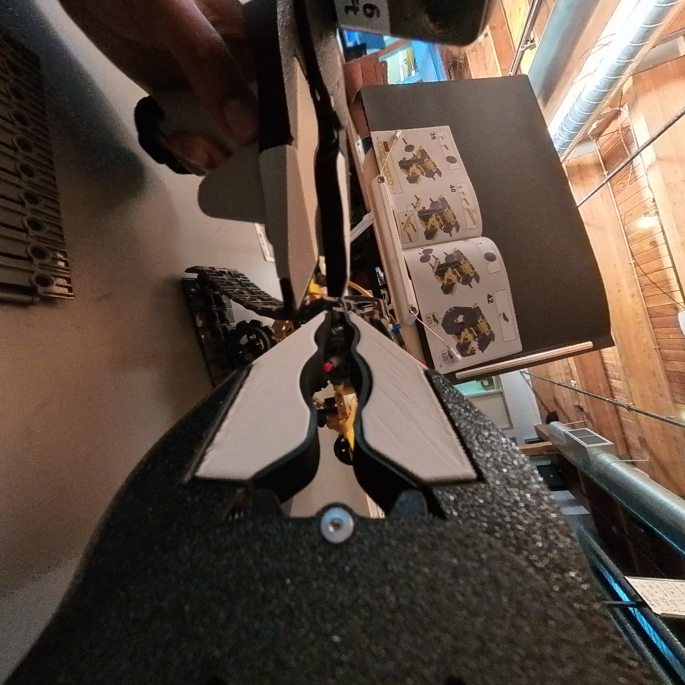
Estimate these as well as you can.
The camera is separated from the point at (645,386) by 3499 millimetres.
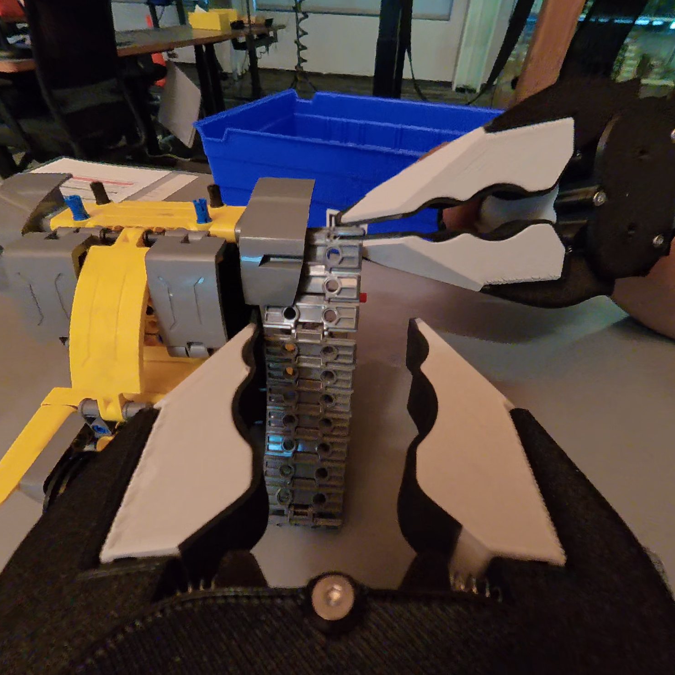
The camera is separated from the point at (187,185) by 511 millimetres.
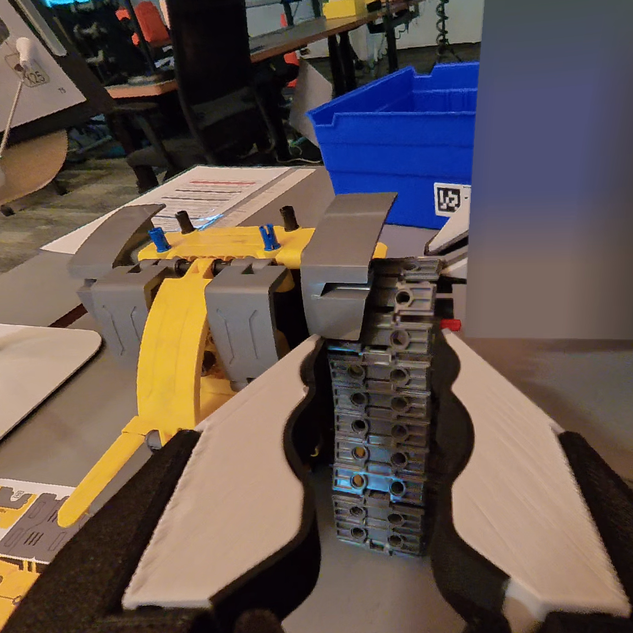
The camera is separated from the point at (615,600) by 52 millimetres.
